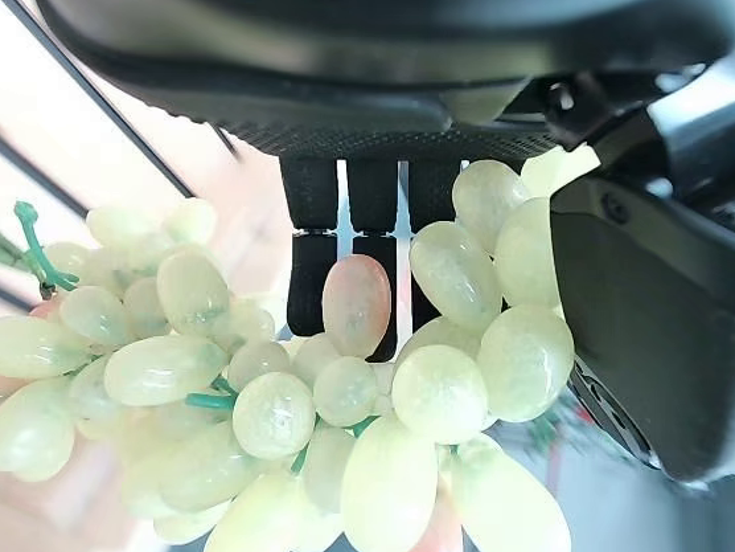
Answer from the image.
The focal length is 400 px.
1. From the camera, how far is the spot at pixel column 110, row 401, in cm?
Maybe 9.9 cm.
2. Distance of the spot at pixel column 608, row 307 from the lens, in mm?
Depth: 61 mm.
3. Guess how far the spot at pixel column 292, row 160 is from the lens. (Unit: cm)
Estimated at 10.4 cm.
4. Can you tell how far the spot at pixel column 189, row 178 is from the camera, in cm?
It's roughly 37.1 cm from the lens.
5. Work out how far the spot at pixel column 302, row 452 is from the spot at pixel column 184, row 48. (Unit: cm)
Roughly 7.8 cm.
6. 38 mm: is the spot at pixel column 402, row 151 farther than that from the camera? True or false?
true
